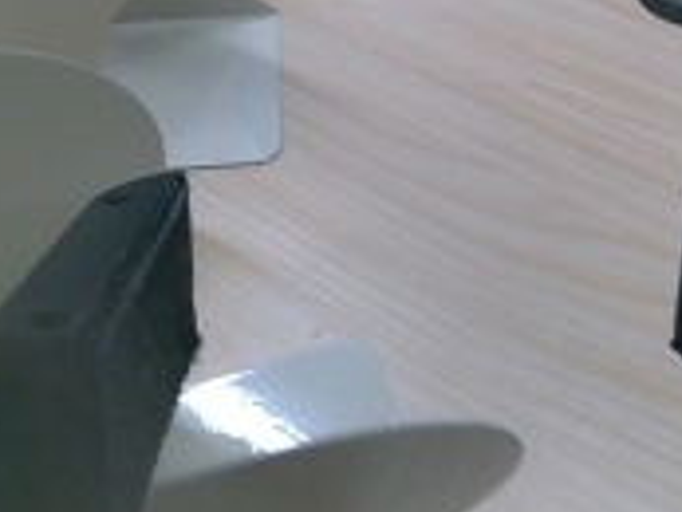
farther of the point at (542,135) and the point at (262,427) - the point at (542,135)
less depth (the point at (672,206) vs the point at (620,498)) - the point at (620,498)
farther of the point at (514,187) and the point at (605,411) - the point at (514,187)
